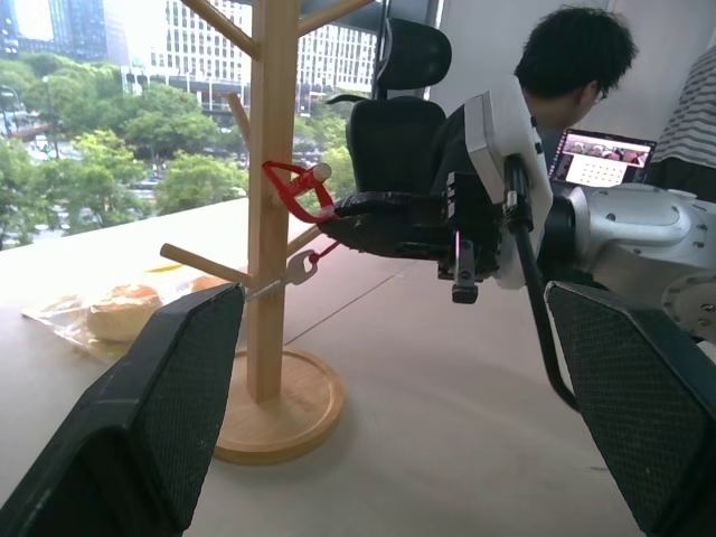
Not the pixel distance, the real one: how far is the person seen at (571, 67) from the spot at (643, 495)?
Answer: 0.977 meters
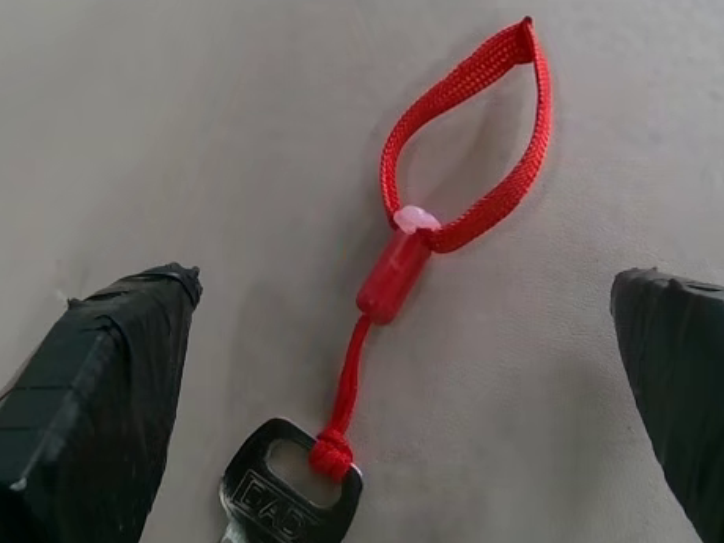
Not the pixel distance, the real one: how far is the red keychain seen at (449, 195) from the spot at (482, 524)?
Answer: 0.062 meters
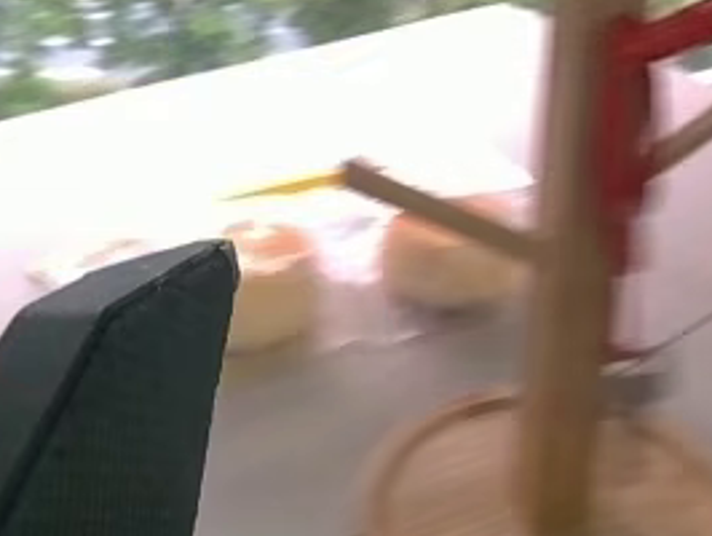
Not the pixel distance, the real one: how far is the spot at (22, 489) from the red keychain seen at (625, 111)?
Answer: 0.200 meters
